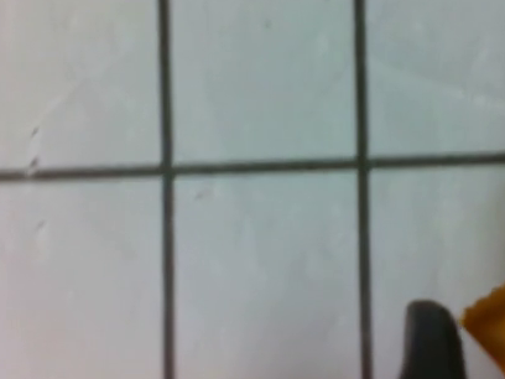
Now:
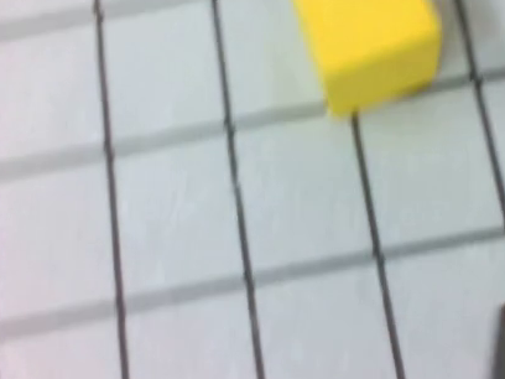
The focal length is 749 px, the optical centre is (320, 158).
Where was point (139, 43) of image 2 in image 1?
out of view
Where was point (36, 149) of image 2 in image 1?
out of view
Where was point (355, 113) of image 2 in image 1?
out of view
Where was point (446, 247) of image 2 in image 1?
out of view
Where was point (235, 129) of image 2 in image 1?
out of view
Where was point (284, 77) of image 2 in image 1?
out of view
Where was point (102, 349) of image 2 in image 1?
out of view
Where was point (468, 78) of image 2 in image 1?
out of view
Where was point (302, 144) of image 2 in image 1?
out of view
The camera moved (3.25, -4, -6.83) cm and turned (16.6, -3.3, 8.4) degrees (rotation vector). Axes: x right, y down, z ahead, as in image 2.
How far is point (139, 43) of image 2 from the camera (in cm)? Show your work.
In image 1: out of view, so can't triangulate
Estimated depth ≈ 25.2 cm
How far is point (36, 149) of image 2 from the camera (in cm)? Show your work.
In image 1: out of view, so can't triangulate
Estimated depth ≈ 24.5 cm
